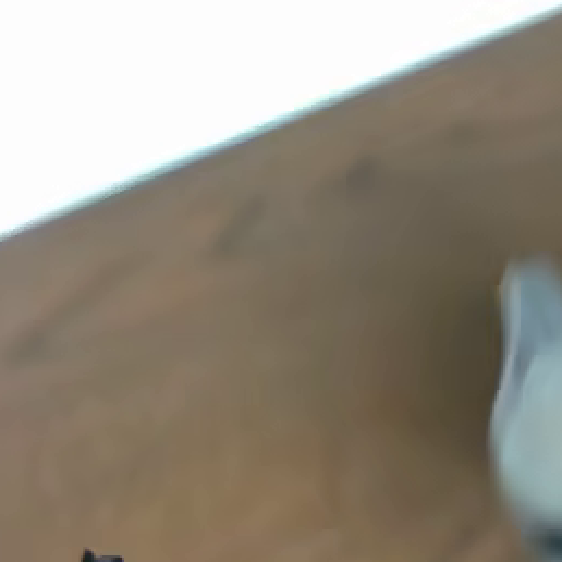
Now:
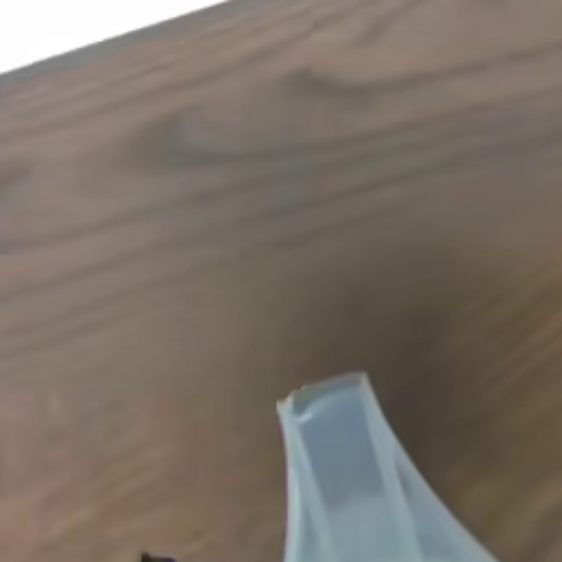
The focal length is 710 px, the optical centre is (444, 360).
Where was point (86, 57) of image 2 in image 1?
[301, 123]
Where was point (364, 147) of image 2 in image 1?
[505, 175]
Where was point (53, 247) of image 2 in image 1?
[289, 255]
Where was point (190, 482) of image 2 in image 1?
[392, 408]
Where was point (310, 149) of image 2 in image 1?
[465, 179]
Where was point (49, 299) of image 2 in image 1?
[288, 290]
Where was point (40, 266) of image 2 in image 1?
[281, 269]
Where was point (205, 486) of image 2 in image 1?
[403, 411]
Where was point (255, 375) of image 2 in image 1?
[434, 337]
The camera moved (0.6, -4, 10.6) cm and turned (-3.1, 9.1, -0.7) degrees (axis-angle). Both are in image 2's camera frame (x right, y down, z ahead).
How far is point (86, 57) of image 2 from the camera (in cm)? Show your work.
Match in image 1: (301, 123)
Lens distortion: small
Corrected for the turn = (301, 123) rotated by (3.1, -9.1, 0.7) degrees = (178, 65)
Disparity in x = 178 − 86 = 92 px
Pixels from centre = 178 − 444 = -266 px
Depth = (focal length × move right − pixels from centre × move ahead) ÷ disparity = (710 × 0.6 − (-266) × 10.6) ÷ 92 = (426 − (-2819.6)) ÷ 92 = 3245.6 ÷ 92 = 35.3 cm
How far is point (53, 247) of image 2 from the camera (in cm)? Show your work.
Match in image 1: (289, 255)
Lens distortion: small
Corrected for the turn = (289, 255) rotated by (3.1, -9.1, 0.7) degrees = (165, 206)
Disparity in x = 165 − 53 = 112 px
Pixels from centre = 165 − 444 = -279 px
Depth = (focal length × move right − pixels from centre × move ahead) ÷ disparity = (710 × 0.6 − (-279) × 10.6) ÷ 112 = (426 − (-2957.4)) ÷ 112 = 3383.4 ÷ 112 = 30.2 cm
